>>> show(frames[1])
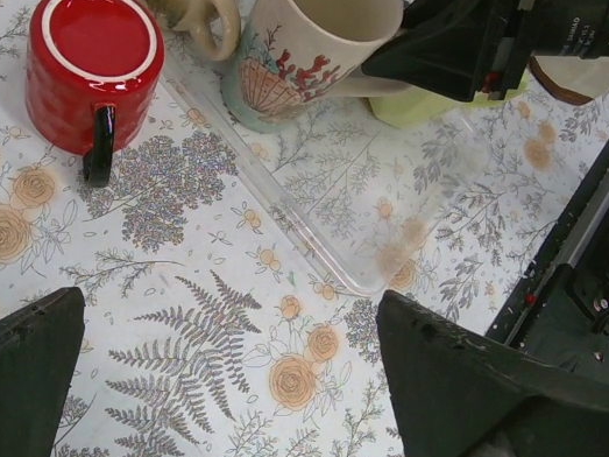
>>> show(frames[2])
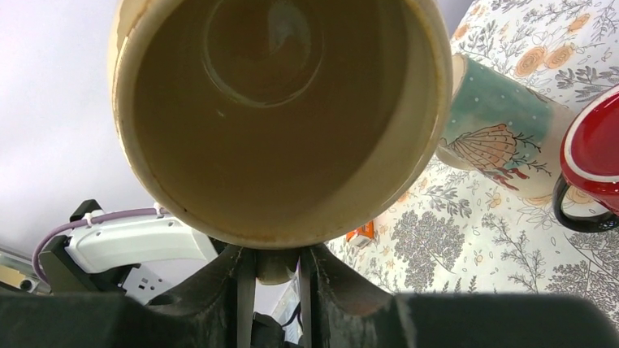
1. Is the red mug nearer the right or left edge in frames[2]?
right
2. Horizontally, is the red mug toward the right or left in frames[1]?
left
